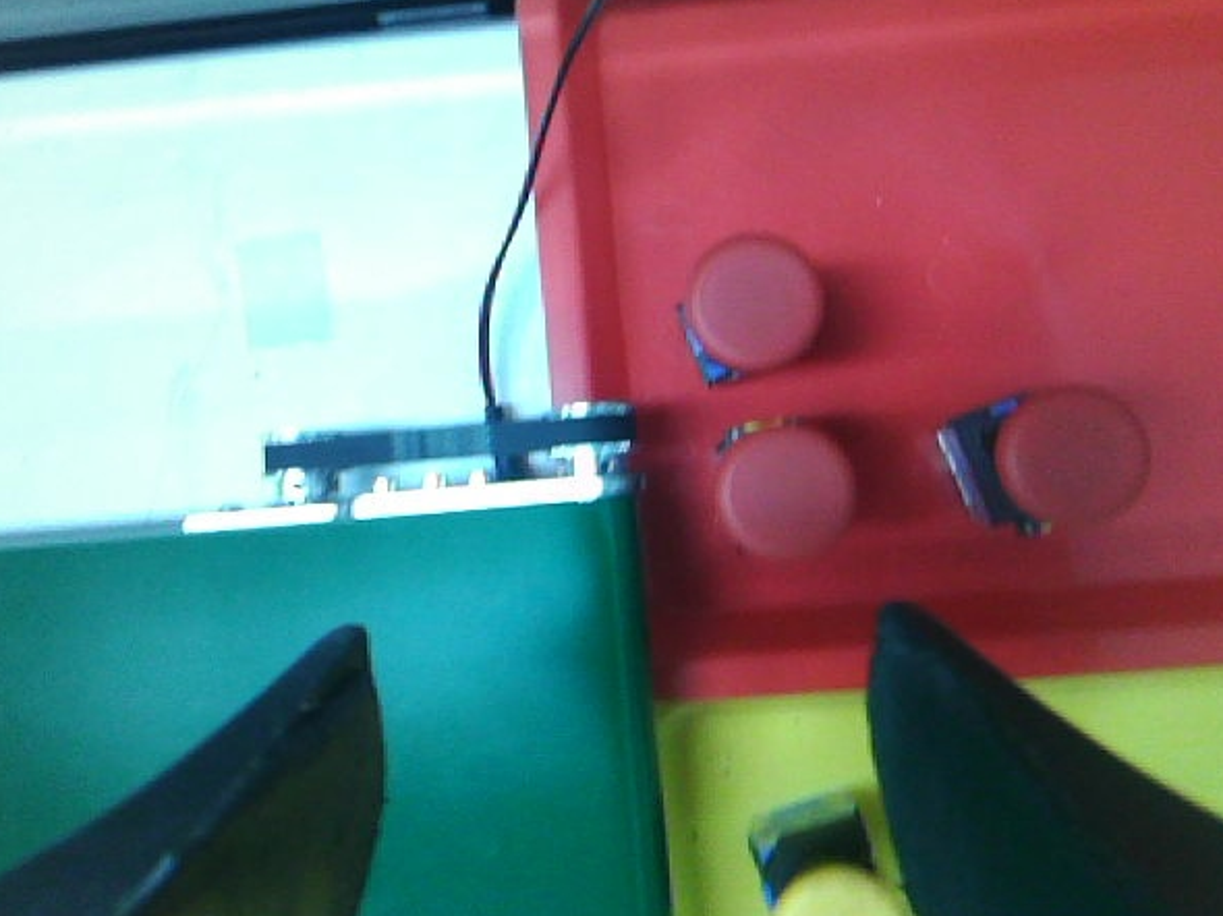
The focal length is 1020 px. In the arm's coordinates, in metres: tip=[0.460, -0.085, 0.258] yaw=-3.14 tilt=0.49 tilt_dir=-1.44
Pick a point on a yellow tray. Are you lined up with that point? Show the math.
Yellow tray: at (724, 774)
Going straight down, the gripper lands at: (681, 595)
Offset right in the picture: about 0.013 m
Offset up in the picture: about -0.059 m
Picture right, in the arm's axes = (cos(yaw), sin(yaw)) = (cos(-3.14), sin(-3.14)) = (-1.000, -0.002)
Picture up, in the arm's axes = (-sin(yaw), cos(yaw)) = (0.002, -1.000)
Move = offset right * picture right + offset up * picture up = 0.013 * (-1.000, -0.002) + (-0.059) * (0.002, -1.000) = (-0.013, 0.059) m
New position = tip + move = (0.460, -0.085) + (-0.013, 0.059) = (0.447, -0.026) m
Length of the move = sqrt((-0.013)^2 + 0.059^2) = 0.060 m
Lined up (within 0.02 m)? 0.060 >= 0.02, so no
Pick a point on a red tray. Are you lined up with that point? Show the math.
Red tray: at (911, 150)
Going straight down, the gripper lands at: (681, 595)
Offset right in the picture: about 0.081 m
Offset up in the picture: about 0.149 m
Picture right, in the arm's axes = (cos(yaw), sin(yaw)) = (cos(-3.14), sin(-3.14)) = (-1.000, -0.002)
Picture up, in the arm's axes = (-sin(yaw), cos(yaw)) = (0.002, -1.000)
Move = offset right * picture right + offset up * picture up = 0.081 * (-1.000, -0.002) + 0.149 * (0.002, -1.000) = (-0.081, -0.149) m
New position = tip + move = (0.460, -0.085) + (-0.081, -0.149) = (0.379, -0.234) m
Length of the move = sqrt((-0.081)^2 + (-0.149)^2) = 0.170 m
Lined up (within 0.02 m)? 0.170 >= 0.02, so no
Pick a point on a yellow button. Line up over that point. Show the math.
Yellow button: at (838, 885)
Going straight down, the gripper lands at: (681, 595)
Offset right in the picture: about 0.040 m
Offset up in the picture: about -0.071 m
Picture right, in the arm's axes = (cos(yaw), sin(yaw)) = (cos(-3.14), sin(-3.14)) = (-1.000, -0.002)
Picture up, in the arm's axes = (-sin(yaw), cos(yaw)) = (0.002, -1.000)
Move = offset right * picture right + offset up * picture up = 0.040 * (-1.000, -0.002) + (-0.071) * (0.002, -1.000) = (-0.040, 0.071) m
New position = tip + move = (0.460, -0.085) + (-0.040, 0.071) = (0.420, -0.014) m
Length of the move = sqrt((-0.040)^2 + 0.071^2) = 0.081 m
Lined up already (within 0.02 m)? 0.081 >= 0.02, so no
